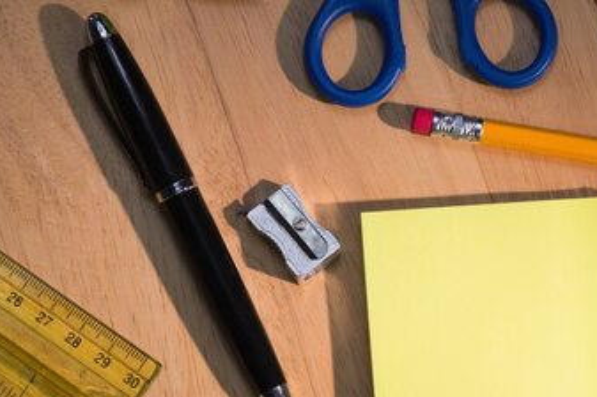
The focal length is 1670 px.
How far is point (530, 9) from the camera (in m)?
0.486
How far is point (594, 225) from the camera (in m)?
0.480
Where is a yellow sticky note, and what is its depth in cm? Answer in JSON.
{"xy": [507, 339], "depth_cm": 47.6}
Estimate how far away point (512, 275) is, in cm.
47.8
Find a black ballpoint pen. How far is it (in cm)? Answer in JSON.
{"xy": [185, 211], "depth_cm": 46.7}
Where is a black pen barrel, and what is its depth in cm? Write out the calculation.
Location: (224, 286)
Edge pixels: (179, 194), (273, 387)
Size in pixels = √((273 - 179)² + (387 - 194)²) = 215 px
Actual size ≈ 6.0 cm
Depth = focal length × actual size / size in pixels = 1670 × 6.0 / 215 = 46.6 cm
